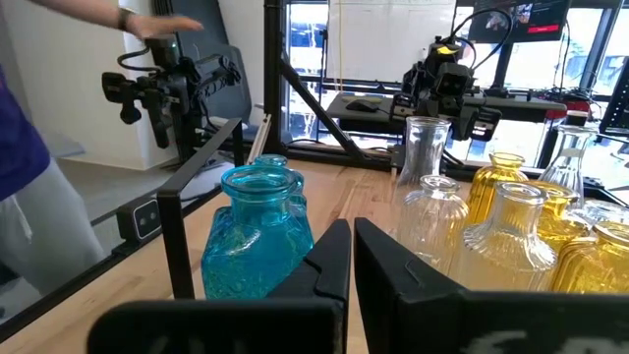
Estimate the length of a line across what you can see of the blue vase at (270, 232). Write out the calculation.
Actual size ≈ 6.2 cm
Opposite edges: (210, 232), (311, 232)
Size in pixels = 311 - 210 = 101 px
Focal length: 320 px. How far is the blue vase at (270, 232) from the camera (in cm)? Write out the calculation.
Depth = focal length × actual size / size in pixels = 320 × 6.2 / 101 = 19.6 cm
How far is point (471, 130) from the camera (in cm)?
54.5
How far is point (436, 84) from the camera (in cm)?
55.6
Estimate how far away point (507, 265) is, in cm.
20.3
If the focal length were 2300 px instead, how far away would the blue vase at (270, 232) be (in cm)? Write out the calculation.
Depth = focal length × actual size / size in pixels = 2300 × 6.2 / 101 = 141.2 cm
